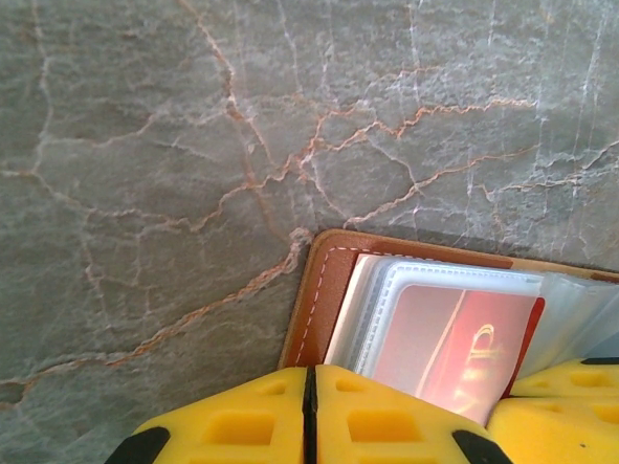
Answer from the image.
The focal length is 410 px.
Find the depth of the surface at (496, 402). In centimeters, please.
11.8 cm
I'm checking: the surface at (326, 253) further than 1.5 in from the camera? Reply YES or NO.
YES
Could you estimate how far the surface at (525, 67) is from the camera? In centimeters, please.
9.6 cm
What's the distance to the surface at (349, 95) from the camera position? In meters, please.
0.078 m
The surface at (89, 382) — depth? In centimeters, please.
7.3 cm
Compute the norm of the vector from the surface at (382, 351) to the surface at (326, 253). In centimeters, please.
2.9 cm
